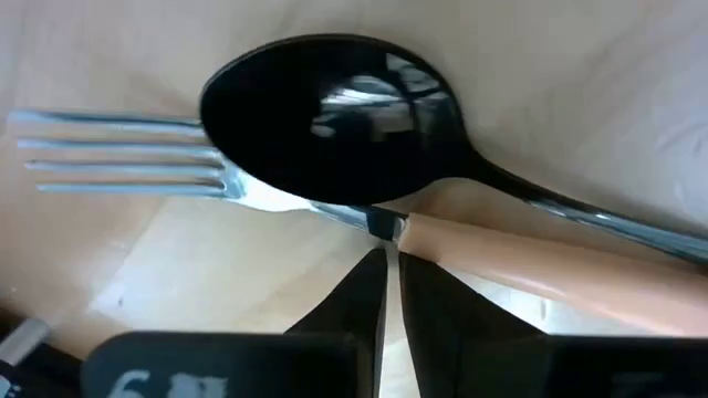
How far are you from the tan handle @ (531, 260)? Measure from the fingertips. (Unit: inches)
1.6 in
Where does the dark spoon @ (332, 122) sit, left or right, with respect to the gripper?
left
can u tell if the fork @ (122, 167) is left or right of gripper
left
